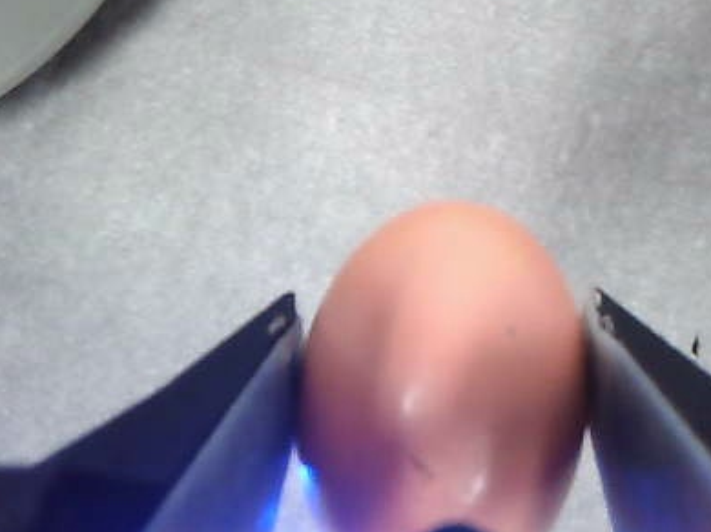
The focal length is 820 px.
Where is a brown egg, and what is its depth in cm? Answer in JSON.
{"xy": [442, 414], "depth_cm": 10.6}
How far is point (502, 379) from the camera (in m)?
0.111
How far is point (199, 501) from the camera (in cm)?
9.4
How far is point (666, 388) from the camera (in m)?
0.100
